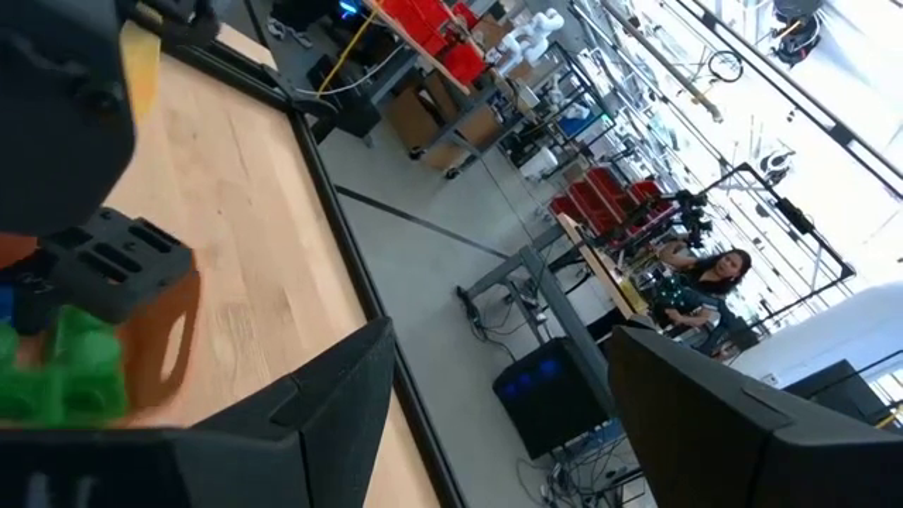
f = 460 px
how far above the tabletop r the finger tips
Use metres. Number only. 0.286
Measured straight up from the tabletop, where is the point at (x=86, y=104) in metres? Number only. 0.228
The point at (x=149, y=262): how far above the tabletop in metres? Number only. 0.144
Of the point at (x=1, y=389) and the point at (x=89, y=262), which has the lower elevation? point at (x=1, y=389)
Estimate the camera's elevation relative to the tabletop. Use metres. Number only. 0.329
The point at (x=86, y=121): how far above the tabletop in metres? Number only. 0.223
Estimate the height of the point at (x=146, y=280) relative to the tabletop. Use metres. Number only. 0.143
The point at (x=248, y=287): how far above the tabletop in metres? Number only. 0.000
